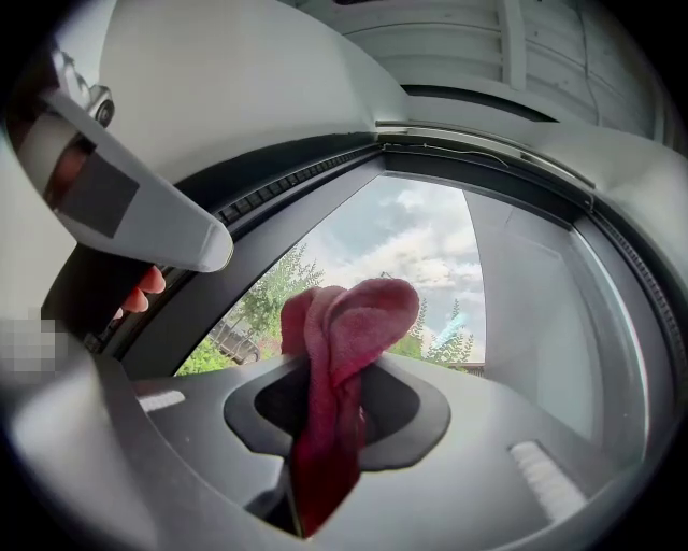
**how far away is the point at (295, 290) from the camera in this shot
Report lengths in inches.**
Roughly 113.7 in from the viewpoint.

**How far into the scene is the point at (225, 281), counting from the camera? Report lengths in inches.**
The point at (225, 281) sits about 5.3 in away.

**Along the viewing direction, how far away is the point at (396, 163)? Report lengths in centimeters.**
Maybe 40.9 cm.

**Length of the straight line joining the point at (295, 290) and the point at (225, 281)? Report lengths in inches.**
Roughly 113.4 in in a straight line.

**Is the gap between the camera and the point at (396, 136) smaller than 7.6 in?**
no

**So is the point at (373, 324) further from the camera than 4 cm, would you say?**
yes

